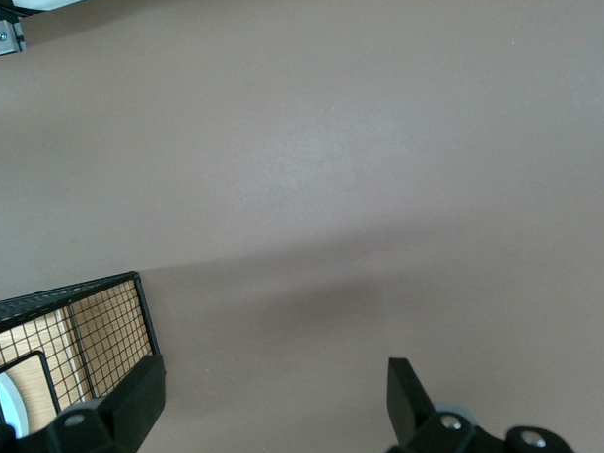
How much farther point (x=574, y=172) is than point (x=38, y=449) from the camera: 38.4 centimetres.
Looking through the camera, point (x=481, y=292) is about 50.3 centimetres away.
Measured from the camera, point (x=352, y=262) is 50.9 centimetres away.
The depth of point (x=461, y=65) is 48.3 centimetres.
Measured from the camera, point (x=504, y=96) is 48.3 centimetres away.
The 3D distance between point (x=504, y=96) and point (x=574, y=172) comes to 13.5 centimetres.
